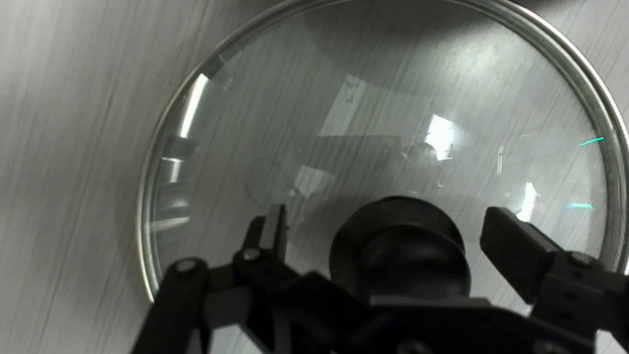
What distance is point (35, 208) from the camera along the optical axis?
0.19 metres

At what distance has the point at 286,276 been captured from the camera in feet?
0.34

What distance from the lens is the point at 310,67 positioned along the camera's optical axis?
18.3 cm

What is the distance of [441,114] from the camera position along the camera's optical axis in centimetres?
18.7

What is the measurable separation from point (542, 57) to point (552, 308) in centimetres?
14.3

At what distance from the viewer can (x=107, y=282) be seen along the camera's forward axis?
7.96 inches

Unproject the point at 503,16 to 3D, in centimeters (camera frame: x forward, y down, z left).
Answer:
(17.8, -7.9, -9.3)

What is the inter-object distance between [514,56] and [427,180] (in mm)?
75

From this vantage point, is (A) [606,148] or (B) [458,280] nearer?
(B) [458,280]

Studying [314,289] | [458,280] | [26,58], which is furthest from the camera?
[26,58]

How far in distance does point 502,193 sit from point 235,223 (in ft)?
0.48

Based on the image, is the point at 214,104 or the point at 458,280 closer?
the point at 458,280

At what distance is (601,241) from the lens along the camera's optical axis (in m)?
0.20

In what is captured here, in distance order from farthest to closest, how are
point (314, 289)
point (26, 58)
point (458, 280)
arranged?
point (26, 58), point (458, 280), point (314, 289)

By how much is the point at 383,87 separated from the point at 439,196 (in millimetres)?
66

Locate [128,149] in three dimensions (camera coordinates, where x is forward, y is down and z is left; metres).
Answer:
(0.189, -0.015, 0.098)

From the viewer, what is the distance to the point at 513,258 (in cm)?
13.6

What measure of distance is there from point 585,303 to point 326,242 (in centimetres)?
12.4

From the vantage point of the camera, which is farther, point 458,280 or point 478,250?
point 478,250

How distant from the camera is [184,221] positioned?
19.7 centimetres

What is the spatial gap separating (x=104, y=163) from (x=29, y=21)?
7.6 centimetres

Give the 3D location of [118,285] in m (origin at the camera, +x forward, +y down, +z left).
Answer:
(0.203, 0.061, 0.111)

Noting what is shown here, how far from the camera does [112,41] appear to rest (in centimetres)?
17.9
